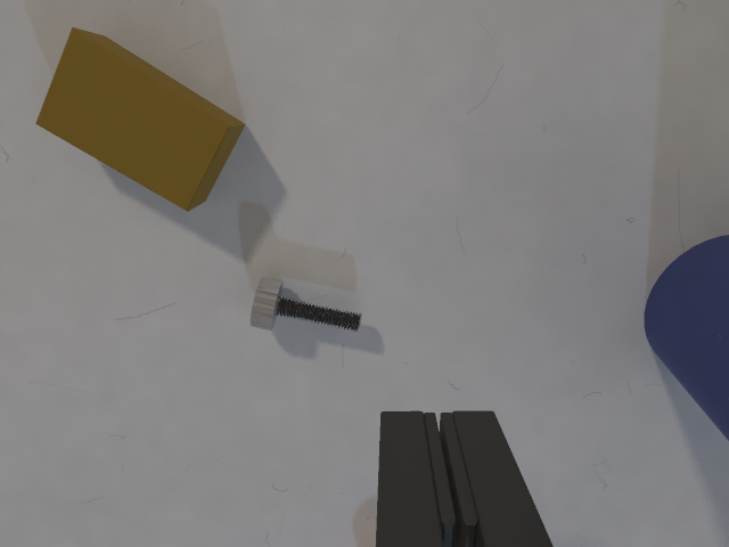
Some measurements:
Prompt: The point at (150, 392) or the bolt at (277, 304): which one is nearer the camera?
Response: the bolt at (277, 304)

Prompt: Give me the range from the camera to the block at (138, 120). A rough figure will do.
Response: 148 mm

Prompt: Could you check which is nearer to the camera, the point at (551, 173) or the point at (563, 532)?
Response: the point at (551, 173)

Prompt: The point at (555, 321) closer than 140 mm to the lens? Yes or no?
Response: no

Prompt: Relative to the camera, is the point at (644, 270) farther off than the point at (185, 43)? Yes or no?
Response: yes

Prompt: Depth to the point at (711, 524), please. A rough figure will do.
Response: 226 mm

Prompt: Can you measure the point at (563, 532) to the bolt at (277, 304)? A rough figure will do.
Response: 178 mm

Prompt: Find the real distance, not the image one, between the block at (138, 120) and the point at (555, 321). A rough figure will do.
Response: 167 mm

